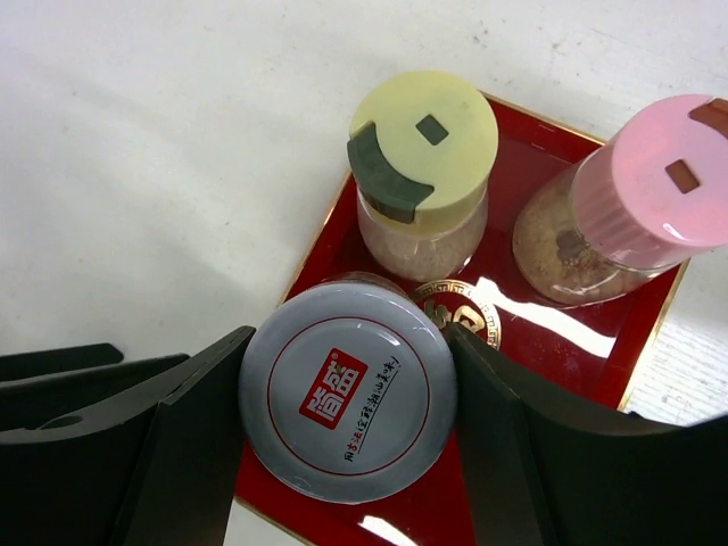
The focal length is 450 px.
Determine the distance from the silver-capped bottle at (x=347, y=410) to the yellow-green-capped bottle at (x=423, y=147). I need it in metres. About 0.081 m.
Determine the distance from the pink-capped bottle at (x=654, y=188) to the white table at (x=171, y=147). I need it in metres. About 0.253 m.
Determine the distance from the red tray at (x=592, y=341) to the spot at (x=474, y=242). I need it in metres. About 0.078 m.
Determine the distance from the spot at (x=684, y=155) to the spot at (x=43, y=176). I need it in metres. About 0.332 m.
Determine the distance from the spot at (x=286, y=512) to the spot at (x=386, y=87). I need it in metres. About 0.197 m.
